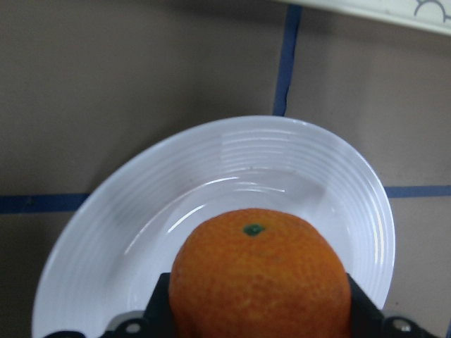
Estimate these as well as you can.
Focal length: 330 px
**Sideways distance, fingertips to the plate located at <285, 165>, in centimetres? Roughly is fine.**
2 right

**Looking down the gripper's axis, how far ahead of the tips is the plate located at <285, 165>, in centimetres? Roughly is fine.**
4

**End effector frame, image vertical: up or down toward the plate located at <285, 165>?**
up

